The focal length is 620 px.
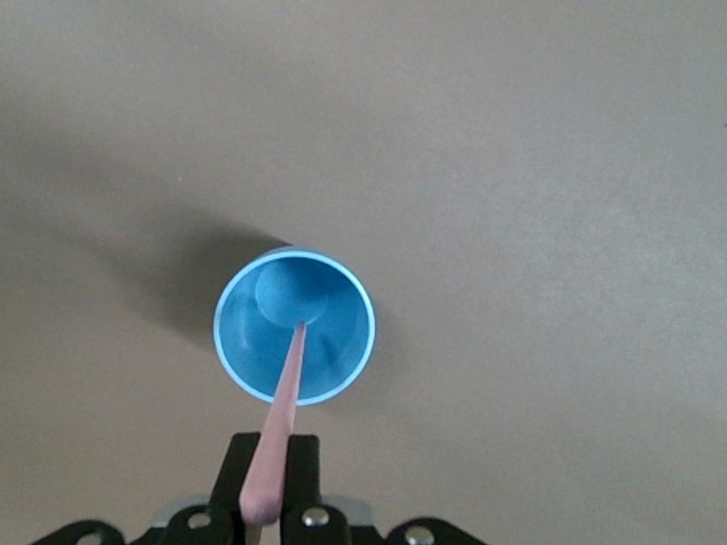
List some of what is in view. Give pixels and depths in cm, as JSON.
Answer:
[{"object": "chopstick", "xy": [285, 394], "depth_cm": 19.6}]

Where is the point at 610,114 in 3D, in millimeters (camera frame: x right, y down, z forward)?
(159, -102, 408)

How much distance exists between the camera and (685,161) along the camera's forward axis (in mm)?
420

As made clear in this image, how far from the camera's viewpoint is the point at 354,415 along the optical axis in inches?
16.56

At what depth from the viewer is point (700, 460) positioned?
45.6 centimetres

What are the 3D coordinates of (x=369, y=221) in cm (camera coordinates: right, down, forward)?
(0.3, -3.3, 40.0)

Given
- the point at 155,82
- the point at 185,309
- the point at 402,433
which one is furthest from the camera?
the point at 402,433

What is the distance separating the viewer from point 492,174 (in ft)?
1.33

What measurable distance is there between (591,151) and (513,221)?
2.64 inches

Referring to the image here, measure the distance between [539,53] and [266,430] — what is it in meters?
0.33

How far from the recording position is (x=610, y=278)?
16.80 inches

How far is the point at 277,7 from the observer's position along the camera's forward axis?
0.37 metres

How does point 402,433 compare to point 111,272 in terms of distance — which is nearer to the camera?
point 111,272

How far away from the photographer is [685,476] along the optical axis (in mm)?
457

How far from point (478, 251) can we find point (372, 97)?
0.397 ft

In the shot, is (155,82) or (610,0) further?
(610,0)

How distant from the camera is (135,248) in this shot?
15.15 inches

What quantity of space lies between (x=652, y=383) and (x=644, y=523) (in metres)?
0.10
